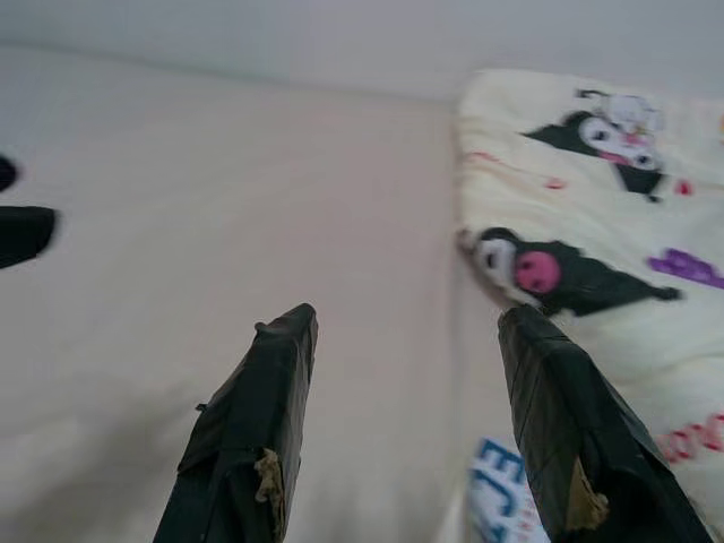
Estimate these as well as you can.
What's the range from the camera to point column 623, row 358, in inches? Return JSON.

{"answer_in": 15.2}

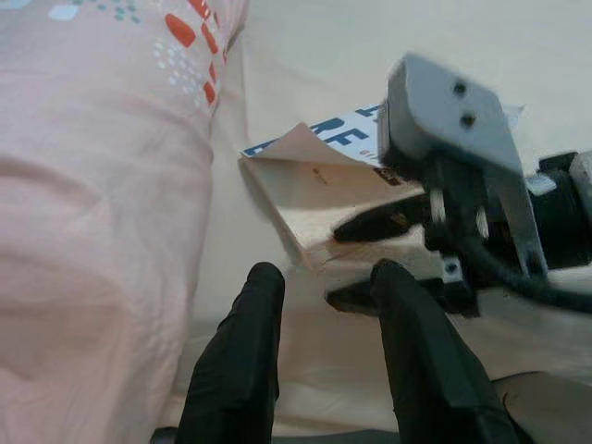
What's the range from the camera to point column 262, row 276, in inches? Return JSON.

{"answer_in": 3.8}

